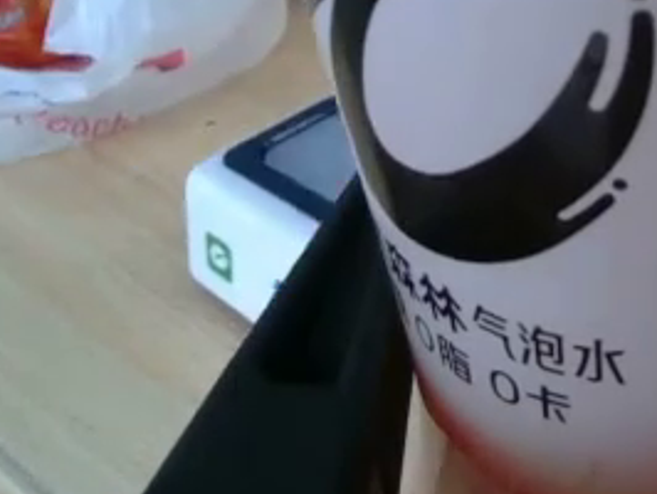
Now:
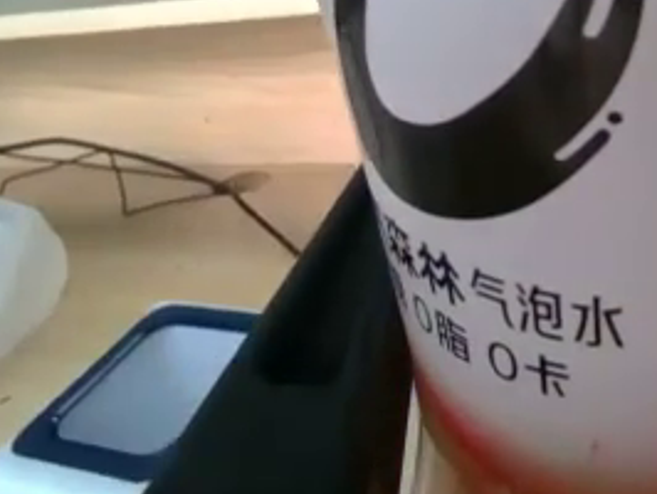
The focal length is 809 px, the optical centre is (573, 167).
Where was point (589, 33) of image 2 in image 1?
moved
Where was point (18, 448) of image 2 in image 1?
[226, 163]
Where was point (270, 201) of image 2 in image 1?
hidden
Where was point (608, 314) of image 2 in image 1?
moved
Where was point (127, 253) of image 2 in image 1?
hidden
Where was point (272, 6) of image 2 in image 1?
out of view
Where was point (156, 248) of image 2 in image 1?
hidden
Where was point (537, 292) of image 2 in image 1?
moved
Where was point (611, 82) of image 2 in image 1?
moved
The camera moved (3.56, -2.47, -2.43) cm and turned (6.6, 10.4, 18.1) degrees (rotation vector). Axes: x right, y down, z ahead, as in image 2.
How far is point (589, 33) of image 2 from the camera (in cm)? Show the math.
Match in image 1: it moved, so can't triangulate
Depth ≈ 5.6 cm
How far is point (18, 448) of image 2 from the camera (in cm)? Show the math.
Match in image 1: (226, 163)
Lens distortion: too large to triangulate
Depth ≈ 31.1 cm
